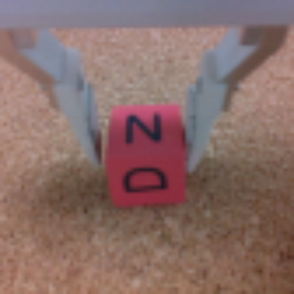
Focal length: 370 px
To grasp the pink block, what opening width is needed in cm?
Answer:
3.5 centimeters wide.
